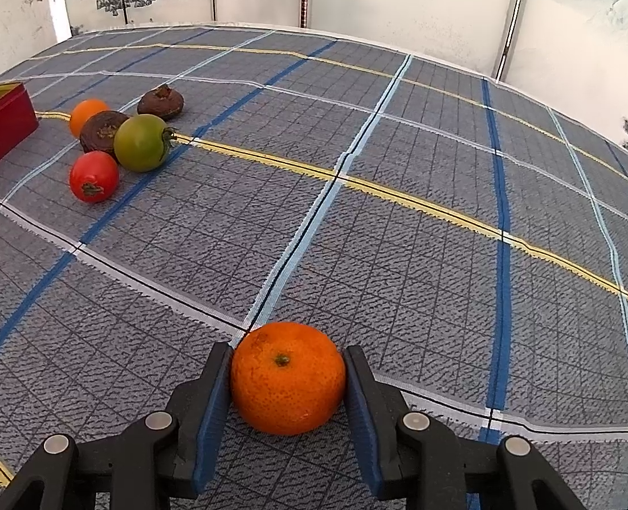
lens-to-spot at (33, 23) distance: 105.9 cm
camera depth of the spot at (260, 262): 15.9 cm
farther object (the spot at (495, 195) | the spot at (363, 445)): The spot at (495, 195)
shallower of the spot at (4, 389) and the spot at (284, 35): The spot at (4, 389)
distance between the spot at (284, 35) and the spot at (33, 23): 174.8 cm
